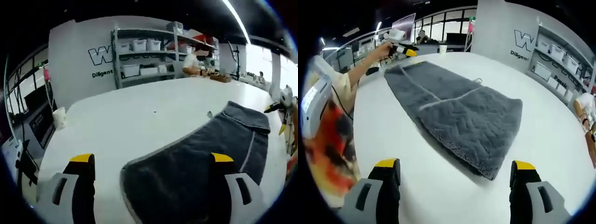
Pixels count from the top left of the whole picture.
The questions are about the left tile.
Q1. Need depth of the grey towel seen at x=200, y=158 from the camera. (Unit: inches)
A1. Around 7.0 inches.

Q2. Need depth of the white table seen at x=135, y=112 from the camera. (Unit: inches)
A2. Around 16.3 inches.

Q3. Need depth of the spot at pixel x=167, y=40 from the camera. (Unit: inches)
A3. Around 100.6 inches.

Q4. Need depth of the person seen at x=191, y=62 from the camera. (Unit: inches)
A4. Around 52.6 inches.

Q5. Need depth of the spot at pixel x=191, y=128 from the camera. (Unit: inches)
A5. Around 11.1 inches.

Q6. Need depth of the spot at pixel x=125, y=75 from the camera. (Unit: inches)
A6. Around 81.6 inches.

